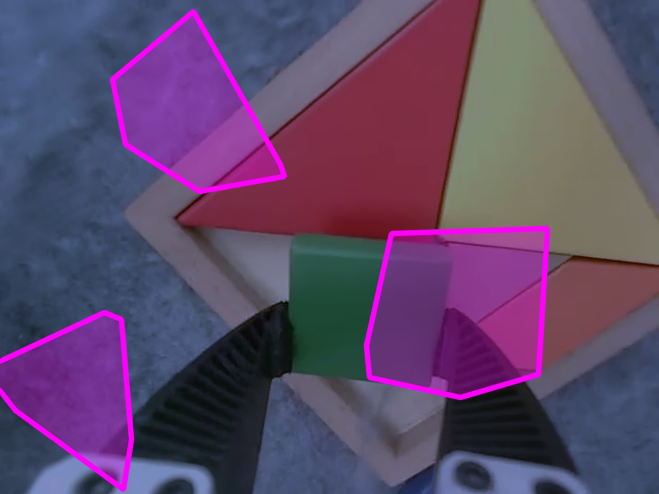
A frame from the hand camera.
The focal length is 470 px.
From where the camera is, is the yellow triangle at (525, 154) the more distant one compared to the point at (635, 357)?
Nope
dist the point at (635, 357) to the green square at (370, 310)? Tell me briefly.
Straight line: 10 cm.
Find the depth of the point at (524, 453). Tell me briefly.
8 cm from the camera.
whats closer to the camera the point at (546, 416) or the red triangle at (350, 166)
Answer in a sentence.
The point at (546, 416) is closer.
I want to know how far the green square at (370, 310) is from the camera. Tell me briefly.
Roughly 11 cm from the viewpoint.
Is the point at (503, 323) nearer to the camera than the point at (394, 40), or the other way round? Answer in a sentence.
The point at (394, 40) sits closer.
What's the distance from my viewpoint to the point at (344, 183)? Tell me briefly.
Approximately 12 cm.
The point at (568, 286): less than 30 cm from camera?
Yep
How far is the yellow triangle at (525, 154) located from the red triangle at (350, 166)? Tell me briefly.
Somewhere around 4 cm.
